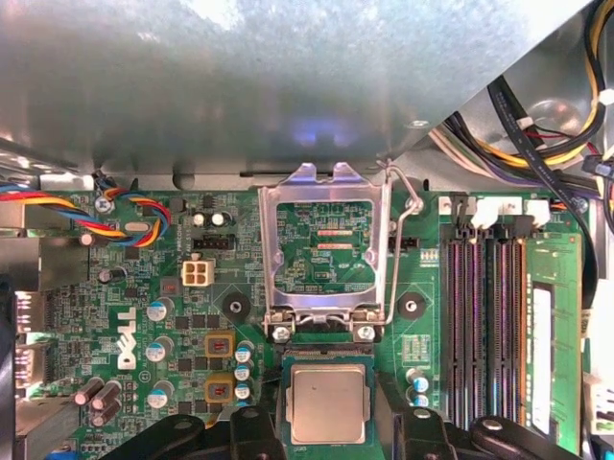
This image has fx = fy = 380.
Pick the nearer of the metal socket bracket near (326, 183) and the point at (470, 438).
the point at (470, 438)

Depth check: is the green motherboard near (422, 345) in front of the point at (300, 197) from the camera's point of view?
no

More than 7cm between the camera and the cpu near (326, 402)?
yes

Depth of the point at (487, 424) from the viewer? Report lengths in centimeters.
approximately 10.1cm

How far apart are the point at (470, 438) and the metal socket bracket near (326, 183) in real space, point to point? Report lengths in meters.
approximately 0.090m

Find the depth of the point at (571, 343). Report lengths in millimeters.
approximately 130mm

